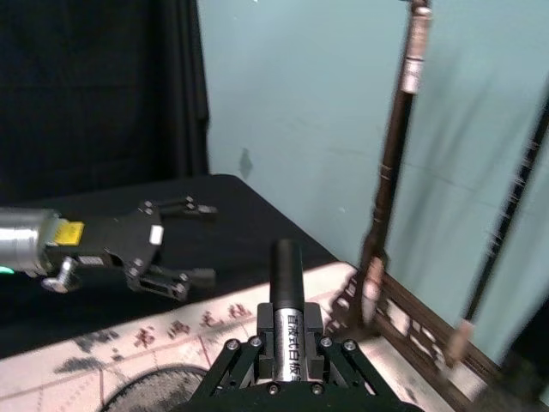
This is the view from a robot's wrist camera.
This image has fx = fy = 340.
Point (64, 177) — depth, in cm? It's 82.1 cm away.
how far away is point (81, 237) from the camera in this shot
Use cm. Approximately 30.6 cm.
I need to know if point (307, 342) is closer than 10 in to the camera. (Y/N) Y
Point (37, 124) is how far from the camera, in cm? Maybe 75.2 cm.
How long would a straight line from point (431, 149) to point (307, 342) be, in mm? Just about 298 mm.
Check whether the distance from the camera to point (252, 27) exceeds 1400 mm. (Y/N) N
